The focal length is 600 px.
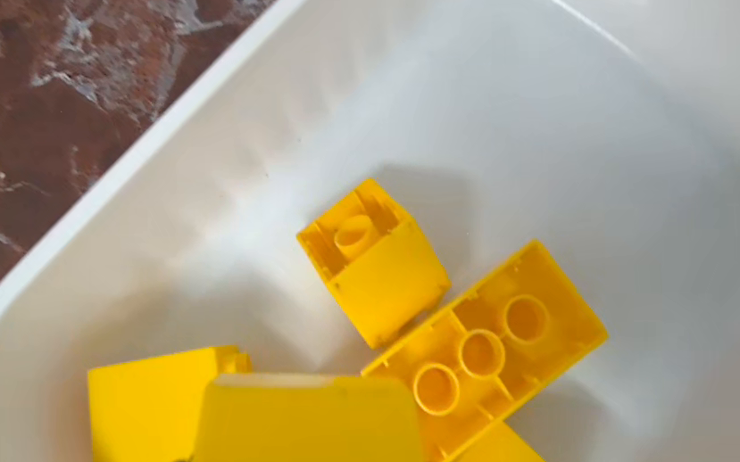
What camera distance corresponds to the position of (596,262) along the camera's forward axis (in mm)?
209

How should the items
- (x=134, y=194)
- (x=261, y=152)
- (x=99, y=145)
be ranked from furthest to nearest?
1. (x=99, y=145)
2. (x=261, y=152)
3. (x=134, y=194)

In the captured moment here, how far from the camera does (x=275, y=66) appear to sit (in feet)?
0.54

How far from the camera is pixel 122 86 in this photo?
0.22 metres

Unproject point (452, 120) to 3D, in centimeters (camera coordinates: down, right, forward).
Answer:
(-3.7, 2.7, 21.4)

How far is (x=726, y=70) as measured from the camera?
7.70 inches

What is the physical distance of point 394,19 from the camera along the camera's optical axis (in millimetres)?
199

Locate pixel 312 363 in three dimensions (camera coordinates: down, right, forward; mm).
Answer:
(40, -21, 206)

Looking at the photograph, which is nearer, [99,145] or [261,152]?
[261,152]

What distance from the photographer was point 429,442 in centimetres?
18.4

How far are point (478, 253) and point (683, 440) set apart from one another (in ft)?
0.24

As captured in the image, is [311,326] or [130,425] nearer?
[130,425]

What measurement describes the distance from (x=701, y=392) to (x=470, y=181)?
0.09 metres

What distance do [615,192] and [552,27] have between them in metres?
0.06

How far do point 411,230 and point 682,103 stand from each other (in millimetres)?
104

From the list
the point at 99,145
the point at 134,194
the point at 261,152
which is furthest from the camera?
the point at 99,145

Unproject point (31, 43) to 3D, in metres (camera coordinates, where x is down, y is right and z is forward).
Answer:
(-0.071, -0.137, 0.222)

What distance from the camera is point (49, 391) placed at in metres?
0.17

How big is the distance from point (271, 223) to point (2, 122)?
0.377ft

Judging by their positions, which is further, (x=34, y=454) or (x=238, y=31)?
(x=238, y=31)

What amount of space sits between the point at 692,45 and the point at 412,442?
165mm

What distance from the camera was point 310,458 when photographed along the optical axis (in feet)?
0.29

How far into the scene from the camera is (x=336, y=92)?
20.6 centimetres
